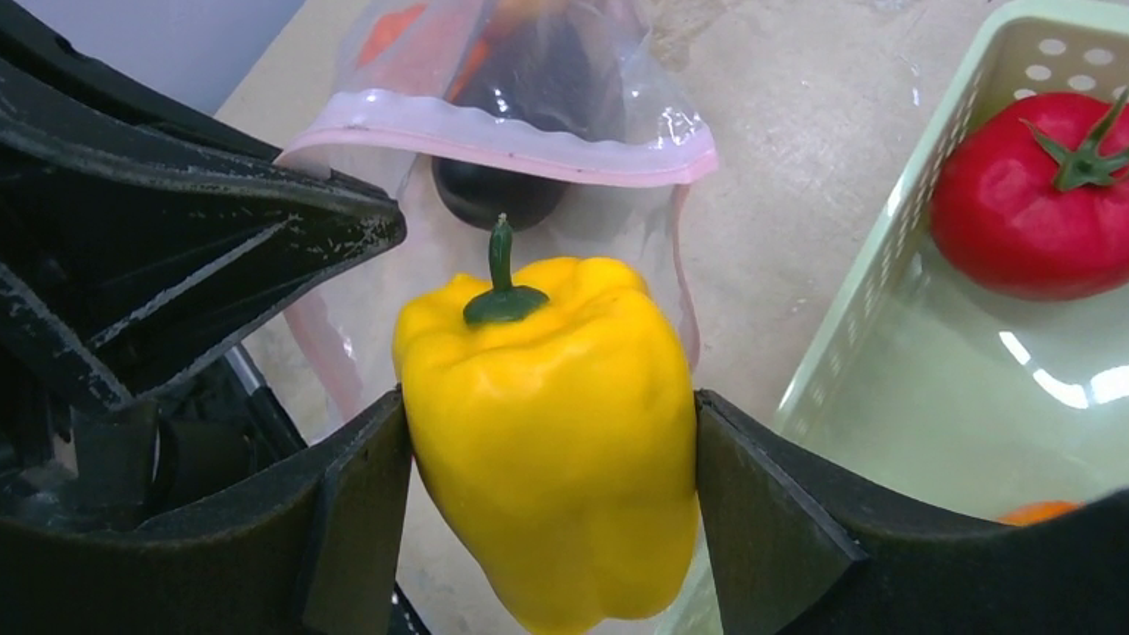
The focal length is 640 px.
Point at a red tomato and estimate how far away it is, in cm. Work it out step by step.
Pixel: (1051, 207)
Opposite edges: (1051, 93), (1051, 299)
Size in the image = 299 - 93 = 206 px
Actual size ≈ 7.6 cm
Depth = focal length · actual size / size in the image = 640 · 7.6 / 206 = 23.6 cm
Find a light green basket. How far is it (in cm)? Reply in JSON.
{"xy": [1059, 43], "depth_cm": 22.9}
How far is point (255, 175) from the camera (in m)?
0.141
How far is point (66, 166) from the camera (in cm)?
10.8
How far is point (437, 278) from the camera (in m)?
0.393
